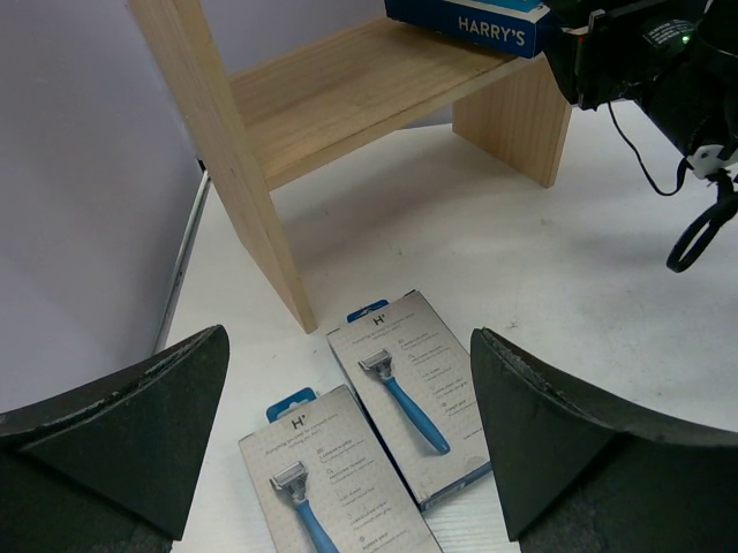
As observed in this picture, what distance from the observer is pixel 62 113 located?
46.1 centimetres

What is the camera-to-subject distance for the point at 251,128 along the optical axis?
408 mm

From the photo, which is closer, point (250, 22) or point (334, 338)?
point (334, 338)

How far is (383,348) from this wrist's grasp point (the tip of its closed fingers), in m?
0.31

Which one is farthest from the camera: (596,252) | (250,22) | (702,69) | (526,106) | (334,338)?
(250,22)

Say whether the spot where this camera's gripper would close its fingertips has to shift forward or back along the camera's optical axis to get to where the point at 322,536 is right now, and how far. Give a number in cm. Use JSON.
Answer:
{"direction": "forward", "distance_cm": 20.0}

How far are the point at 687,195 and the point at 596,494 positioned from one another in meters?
0.65

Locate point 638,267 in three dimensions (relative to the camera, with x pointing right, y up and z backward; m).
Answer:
(0.312, 0.016, -0.517)

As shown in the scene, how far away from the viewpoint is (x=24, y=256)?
0.39 metres

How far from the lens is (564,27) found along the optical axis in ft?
1.21

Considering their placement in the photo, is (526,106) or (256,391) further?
(526,106)

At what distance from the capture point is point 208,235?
2.128ft

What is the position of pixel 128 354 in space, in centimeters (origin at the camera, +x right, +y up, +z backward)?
(-28.1, -8.6, -53.1)

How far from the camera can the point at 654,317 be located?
474 mm

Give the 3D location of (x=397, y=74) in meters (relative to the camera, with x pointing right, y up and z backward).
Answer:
(0.030, 0.202, -0.440)

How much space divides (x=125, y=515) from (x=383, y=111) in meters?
0.38

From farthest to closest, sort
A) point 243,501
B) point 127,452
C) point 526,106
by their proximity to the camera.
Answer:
point 526,106, point 243,501, point 127,452

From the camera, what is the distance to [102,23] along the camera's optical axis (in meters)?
0.55

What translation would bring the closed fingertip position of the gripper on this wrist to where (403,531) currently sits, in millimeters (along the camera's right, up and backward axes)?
(33, -176, -198)

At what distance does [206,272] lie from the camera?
60.1 centimetres

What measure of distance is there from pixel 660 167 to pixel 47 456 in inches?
29.09

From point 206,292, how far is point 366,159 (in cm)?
32.0

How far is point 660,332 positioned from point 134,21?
761 millimetres

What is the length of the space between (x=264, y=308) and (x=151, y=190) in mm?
248

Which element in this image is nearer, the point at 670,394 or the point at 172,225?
the point at 670,394

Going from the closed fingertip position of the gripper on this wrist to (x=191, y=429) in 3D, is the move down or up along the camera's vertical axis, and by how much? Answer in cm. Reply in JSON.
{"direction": "down", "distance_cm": 2.1}

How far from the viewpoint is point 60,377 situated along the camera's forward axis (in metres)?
0.42
